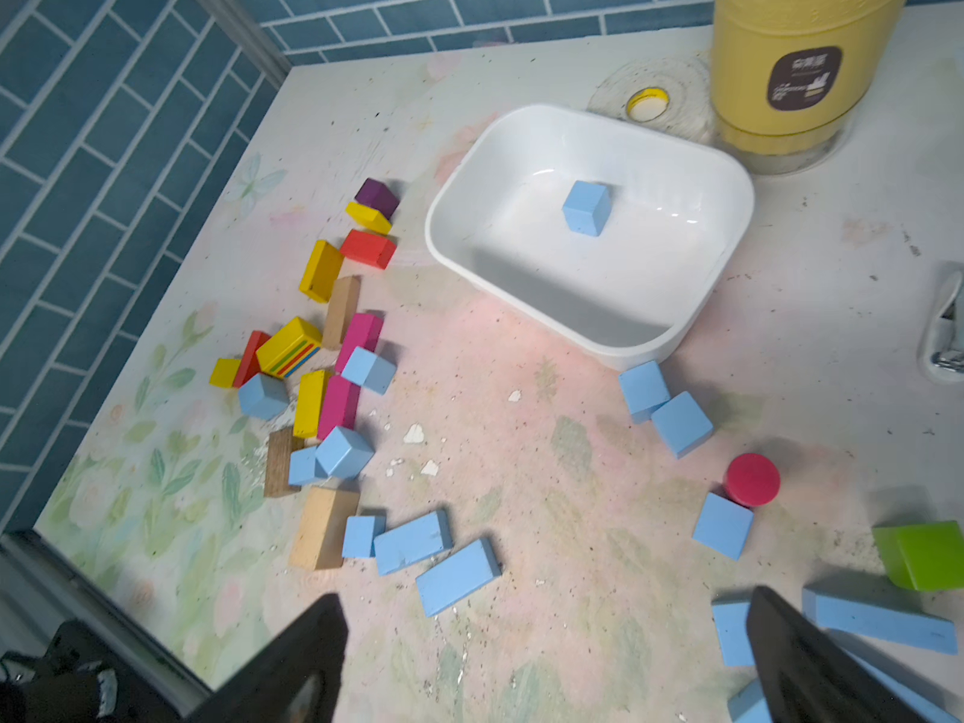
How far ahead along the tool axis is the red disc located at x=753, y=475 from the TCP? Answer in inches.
5.4 in in the pointing direction.

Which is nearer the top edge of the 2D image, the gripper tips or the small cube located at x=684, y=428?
The small cube located at x=684, y=428 is closer to the top edge than the gripper tips.

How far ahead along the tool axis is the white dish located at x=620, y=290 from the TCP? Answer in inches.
11.2 in in the pointing direction.

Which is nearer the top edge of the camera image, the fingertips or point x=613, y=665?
The fingertips are nearer the top of the camera image than point x=613, y=665.

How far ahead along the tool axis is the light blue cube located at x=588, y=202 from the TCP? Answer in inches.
12.5 in in the pointing direction.

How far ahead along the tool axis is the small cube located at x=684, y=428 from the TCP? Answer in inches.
6.6 in in the pointing direction.

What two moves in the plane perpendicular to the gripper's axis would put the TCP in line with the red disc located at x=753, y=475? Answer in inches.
In the gripper frame, pointing the fingers straight at the red disc located at x=753, y=475 calls for a shift of 5.2 in to the right and 3.0 in down.

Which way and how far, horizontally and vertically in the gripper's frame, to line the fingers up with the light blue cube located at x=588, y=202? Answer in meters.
The gripper should go 0.042 m to the right and 0.055 m up.

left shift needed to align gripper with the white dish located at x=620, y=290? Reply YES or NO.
NO

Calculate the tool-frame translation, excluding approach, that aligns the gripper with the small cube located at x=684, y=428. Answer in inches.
The alignment correction needed for the small cube located at x=684, y=428 in gripper coordinates is 3.8 in to the right and 2.5 in down.

